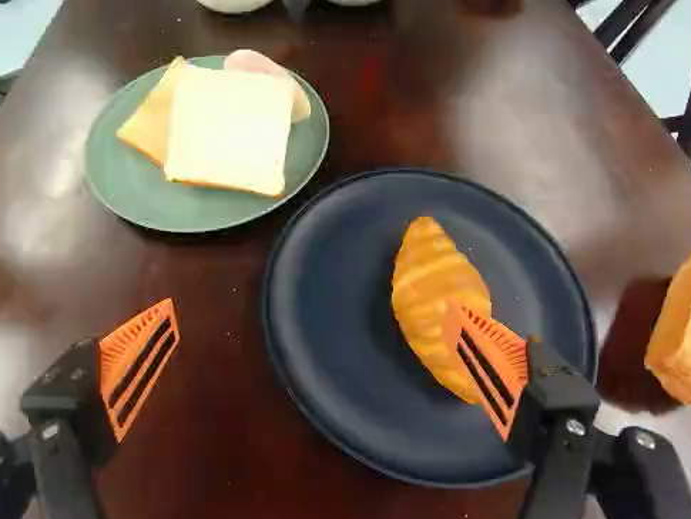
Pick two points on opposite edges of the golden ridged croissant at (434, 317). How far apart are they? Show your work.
Actual span ≈ 6.9 cm
Endpoints: (406, 338), (483, 282)
Apparent span = √((483 − 406)² + (338 − 282)²) = 95 px
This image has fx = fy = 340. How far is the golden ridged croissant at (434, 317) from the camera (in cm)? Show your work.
Depth = focal length × actual span ÷ apparent span = 340 × 6.9 ÷ 95 = 24.7 cm
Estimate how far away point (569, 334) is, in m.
0.26
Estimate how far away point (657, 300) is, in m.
0.28
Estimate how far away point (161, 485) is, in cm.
22.3
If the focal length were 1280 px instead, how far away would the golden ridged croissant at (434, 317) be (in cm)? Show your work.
Depth = focal length × actual span ÷ apparent span = 1280 × 6.9 ÷ 95 = 93.0 cm
